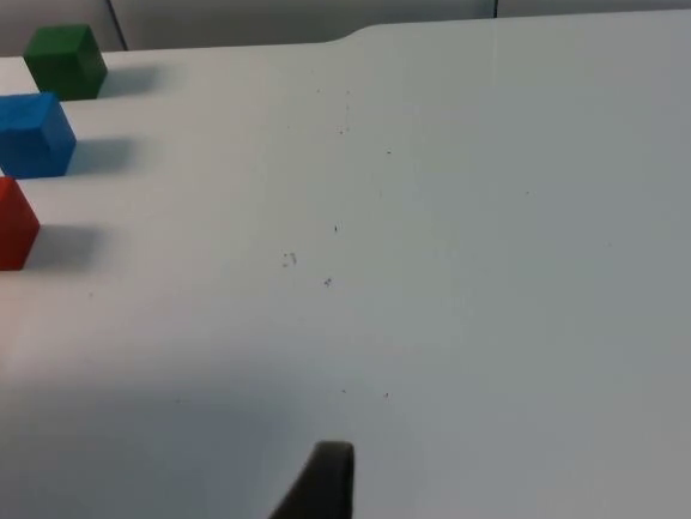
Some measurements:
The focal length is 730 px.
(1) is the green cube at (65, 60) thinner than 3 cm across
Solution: no
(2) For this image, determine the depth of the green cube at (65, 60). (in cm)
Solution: It's 66.2 cm away.
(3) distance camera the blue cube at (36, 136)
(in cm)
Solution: About 58.8 cm from the camera.
